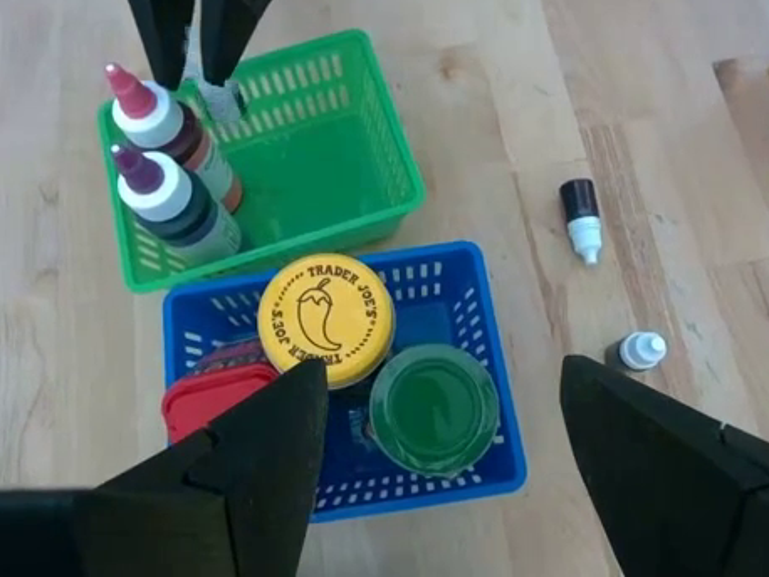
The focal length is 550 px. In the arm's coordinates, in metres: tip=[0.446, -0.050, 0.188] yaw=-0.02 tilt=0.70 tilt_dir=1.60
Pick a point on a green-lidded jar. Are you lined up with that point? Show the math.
Green-lidded jar: at (432, 393)
Where the gripper would land if it went straight down: (431, 417)
Error right in the picture ≈ 0.000 m
Error up in the picture ≈ 0.008 m
Picture right, in the arm's axes = (cos(yaw), sin(yaw)) = (cos(-0.02), sin(-0.02)) = (1.000, -0.020)
Picture up, in the arm's axes = (-sin(yaw), cos(yaw)) = (0.020, 1.000)
Move = error right * picture right + error up * picture up = 0.000 * (1.000, -0.020) + 0.008 * (0.020, 1.000) = (0.000, 0.008) m
Target = tip + move = (0.446, -0.050) + (0.000, 0.008) = (0.446, -0.042) m
Length of the move = sqrt(0.000^2 + 0.008^2) = 0.008 m
Lined up (within 0.02 m)? 0.008 < 0.02, so yes
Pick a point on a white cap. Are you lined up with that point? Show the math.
White cap: at (642, 351)
Where the gripper would land if it went straight down: (431, 417)
Error right in the picture ≈ 0.100 m
Error up in the picture ≈ 0.036 m
Picture right, in the arm's axes = (cos(yaw), sin(yaw)) = (cos(-0.02), sin(-0.02)) = (1.000, -0.020)
Picture up, in the arm's axes = (-sin(yaw), cos(yaw)) = (0.020, 1.000)
Move = error right * picture right + error up * picture up = 0.100 * (1.000, -0.020) + 0.036 * (0.020, 1.000) = (0.101, 0.034) m
Target = tip + move = (0.446, -0.050) + (0.101, 0.034) = (0.547, -0.016) m
Length of the move = sqrt(0.101^2 + 0.034^2) = 0.107 m
Lined up (within 0.02 m)? 0.107 >= 0.02, so no
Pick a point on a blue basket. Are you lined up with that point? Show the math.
Blue basket: at (432, 275)
Where the gripper would land if it went straight down: (431, 417)
Error right in the picture ≈ 0.003 m
Error up in the picture ≈ 0.077 m
Picture right, in the arm's axes = (cos(yaw), sin(yaw)) = (cos(-0.02), sin(-0.02)) = (1.000, -0.020)
Picture up, in the arm's axes = (-sin(yaw), cos(yaw)) = (0.020, 1.000)
Move = error right * picture right + error up * picture up = 0.003 * (1.000, -0.020) + 0.077 * (0.020, 1.000) = (0.005, 0.077) m
Target = tip + move = (0.446, -0.050) + (0.005, 0.077) = (0.451, 0.027) m
Length of the move = sqrt(0.005^2 + 0.077^2) = 0.077 m
Lined up (within 0.02 m)? 0.077 >= 0.02, so no
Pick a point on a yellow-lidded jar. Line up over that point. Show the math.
Yellow-lidded jar: at (324, 306)
Where the gripper would land if it went straight down: (431, 417)
Error right in the picture ≈ -0.038 m
Error up in the picture ≈ 0.039 m
Picture right, in the arm's axes = (cos(yaw), sin(yaw)) = (cos(-0.02), sin(-0.02)) = (1.000, -0.020)
Picture up, in the arm's axes = (-sin(yaw), cos(yaw)) = (0.020, 1.000)
Move = error right * picture right + error up * picture up = -0.038 * (1.000, -0.020) + 0.039 * (0.020, 1.000) = (-0.037, 0.040) m
Target = tip + move = (0.446, -0.050) + (-0.037, 0.040) = (0.409, -0.010) m
Length of the move = sqrt((-0.037)^2 + 0.040^2) = 0.054 m
Lined up already (within 0.02 m)? 0.054 >= 0.02, so no
